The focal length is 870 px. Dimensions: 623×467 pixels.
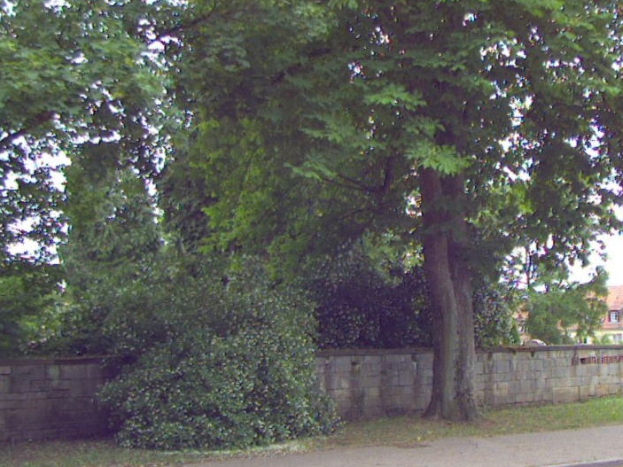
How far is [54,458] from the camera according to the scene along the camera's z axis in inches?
421

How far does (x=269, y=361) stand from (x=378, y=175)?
9.69 metres

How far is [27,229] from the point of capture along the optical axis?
16078mm

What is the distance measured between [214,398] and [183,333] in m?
1.12

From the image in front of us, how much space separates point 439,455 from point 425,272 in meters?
5.57

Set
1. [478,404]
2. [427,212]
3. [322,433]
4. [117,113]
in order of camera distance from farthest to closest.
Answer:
[478,404]
[427,212]
[322,433]
[117,113]

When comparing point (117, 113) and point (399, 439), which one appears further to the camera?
point (399, 439)

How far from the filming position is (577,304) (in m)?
63.0

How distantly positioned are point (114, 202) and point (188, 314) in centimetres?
4816

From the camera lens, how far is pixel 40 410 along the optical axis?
13792 millimetres

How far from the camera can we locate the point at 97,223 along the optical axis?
5566cm

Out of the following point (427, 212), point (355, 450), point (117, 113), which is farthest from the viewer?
point (427, 212)

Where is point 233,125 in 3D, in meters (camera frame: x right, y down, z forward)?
(-1.21, -1.58, 13.59)

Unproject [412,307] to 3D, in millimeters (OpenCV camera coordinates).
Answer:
(2225, 1593, 19330)

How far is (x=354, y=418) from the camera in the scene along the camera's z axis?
15633 millimetres

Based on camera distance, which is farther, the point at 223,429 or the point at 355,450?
the point at 223,429

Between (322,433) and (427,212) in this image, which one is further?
(427,212)

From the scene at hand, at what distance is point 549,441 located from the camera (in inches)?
499

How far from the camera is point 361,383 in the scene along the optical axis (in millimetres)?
17372

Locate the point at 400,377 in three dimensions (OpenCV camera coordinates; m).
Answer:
(1.82, 2.87, 17.98)

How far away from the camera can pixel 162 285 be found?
14226 millimetres

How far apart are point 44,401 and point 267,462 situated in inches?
195

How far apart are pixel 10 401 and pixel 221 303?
149 inches
